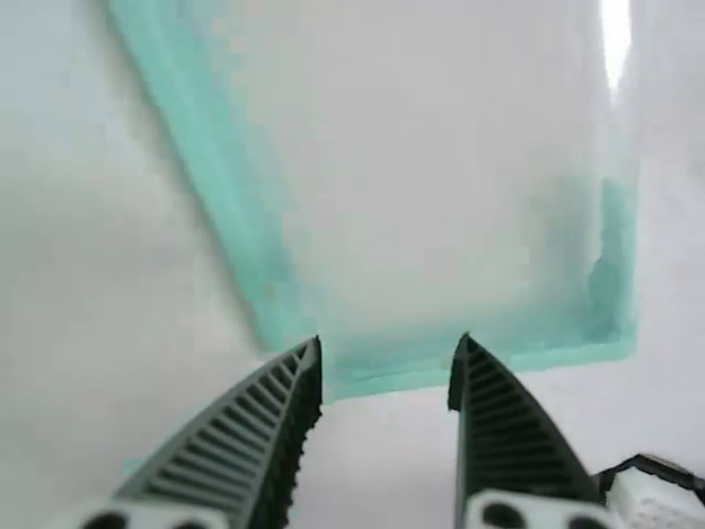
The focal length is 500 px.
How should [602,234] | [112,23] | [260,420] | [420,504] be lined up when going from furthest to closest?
[420,504], [602,234], [112,23], [260,420]

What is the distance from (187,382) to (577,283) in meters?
0.176

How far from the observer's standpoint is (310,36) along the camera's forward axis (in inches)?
6.47

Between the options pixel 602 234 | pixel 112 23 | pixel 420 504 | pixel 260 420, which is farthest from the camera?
pixel 420 504

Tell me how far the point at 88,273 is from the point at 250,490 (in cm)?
14.8

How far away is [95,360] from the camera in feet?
0.712

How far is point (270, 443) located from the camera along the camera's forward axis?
0.095m

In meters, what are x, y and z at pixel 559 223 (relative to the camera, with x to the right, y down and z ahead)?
(0.082, -0.017, 0.199)

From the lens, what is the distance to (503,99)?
0.177 m

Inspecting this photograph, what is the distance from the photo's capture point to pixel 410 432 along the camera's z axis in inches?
9.70

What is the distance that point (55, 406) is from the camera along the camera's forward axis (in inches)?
8.87

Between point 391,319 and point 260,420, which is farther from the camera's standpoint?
point 391,319

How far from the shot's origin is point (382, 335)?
0.221 m

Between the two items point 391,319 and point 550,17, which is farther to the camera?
point 391,319

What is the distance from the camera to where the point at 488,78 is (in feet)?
0.569

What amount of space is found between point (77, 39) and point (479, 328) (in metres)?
0.186

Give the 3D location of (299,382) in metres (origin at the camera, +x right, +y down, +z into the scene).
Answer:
(-0.013, 0.027, 0.114)

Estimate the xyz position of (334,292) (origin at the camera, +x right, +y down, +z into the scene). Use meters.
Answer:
(-0.008, 0.011, 0.210)

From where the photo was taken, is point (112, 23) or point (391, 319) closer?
point (112, 23)

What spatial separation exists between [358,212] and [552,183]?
0.075 m

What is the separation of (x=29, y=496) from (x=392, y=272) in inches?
8.55

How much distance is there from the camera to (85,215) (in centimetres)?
18.8

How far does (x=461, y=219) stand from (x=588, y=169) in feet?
0.166
